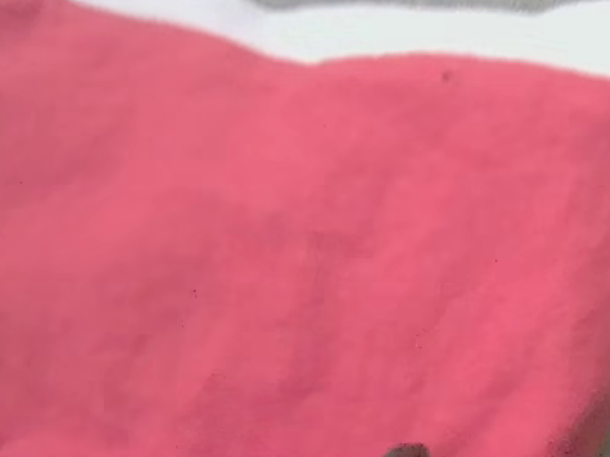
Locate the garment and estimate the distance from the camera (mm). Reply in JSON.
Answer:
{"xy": [126, 300], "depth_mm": 139}

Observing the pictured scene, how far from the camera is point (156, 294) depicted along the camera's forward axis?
13.8cm

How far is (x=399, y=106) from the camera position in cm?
14.0

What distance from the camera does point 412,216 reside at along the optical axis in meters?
0.13

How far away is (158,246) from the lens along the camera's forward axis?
14.2 centimetres

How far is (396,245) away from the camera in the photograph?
0.13 m

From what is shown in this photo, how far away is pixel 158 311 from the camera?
13.6 cm

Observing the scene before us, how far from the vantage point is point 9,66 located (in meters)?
0.17

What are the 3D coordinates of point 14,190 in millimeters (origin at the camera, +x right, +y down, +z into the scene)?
(-48, -5, 159)

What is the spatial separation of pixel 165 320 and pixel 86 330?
13 mm

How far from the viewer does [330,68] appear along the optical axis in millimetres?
155

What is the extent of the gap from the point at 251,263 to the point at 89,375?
31 millimetres

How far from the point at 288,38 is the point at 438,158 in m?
0.05

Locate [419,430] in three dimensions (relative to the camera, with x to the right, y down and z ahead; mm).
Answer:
(15, 28, 106)

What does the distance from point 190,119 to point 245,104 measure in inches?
0.40
